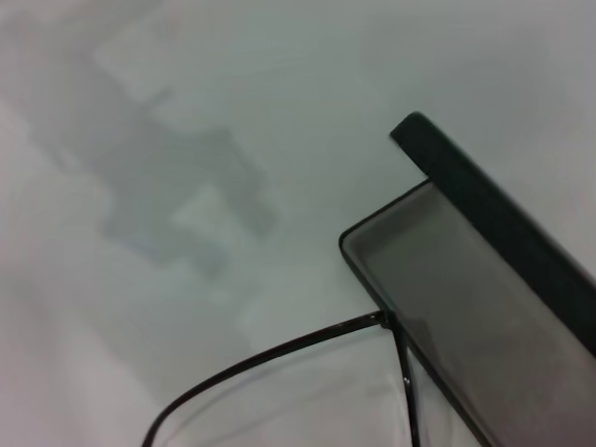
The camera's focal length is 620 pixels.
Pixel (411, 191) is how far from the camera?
301 millimetres
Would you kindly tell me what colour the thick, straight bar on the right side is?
It is black or a very dark colour.
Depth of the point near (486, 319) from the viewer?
266 millimetres
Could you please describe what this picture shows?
It shows a close, slightly blurry view of a plain pale surface with soft grey shadows, with dark-edged panels and a thick dark bar reaching in from the bottom and right.
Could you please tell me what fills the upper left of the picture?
A pale surface with grey shadows
